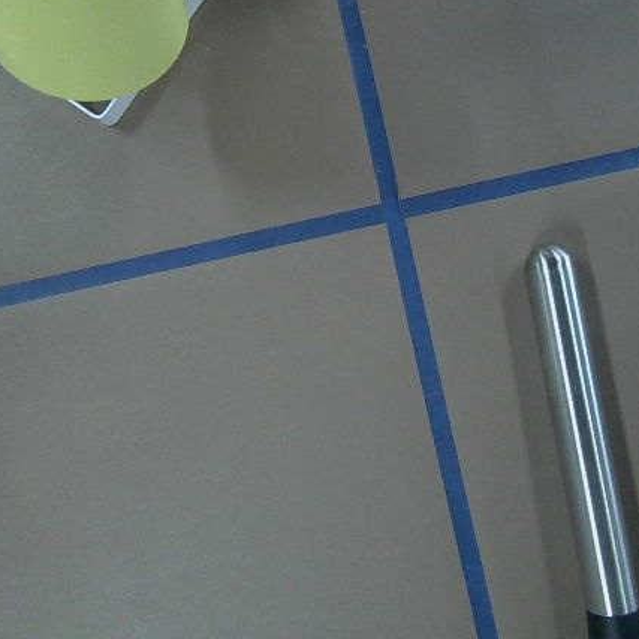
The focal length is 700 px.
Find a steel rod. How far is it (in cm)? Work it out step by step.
Position in the image: (585, 445)
Edges: (558, 448), (608, 439)
Apparent span = √((608 - 558)² + (448 - 439)²) = 51 px
Actual span ≈ 2.4 cm
Distance = focal length · actual span / apparent span = 700 · 2.4 / 51 = 32.9 cm
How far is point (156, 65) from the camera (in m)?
0.26
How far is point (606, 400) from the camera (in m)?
0.35
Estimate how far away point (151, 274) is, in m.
0.35
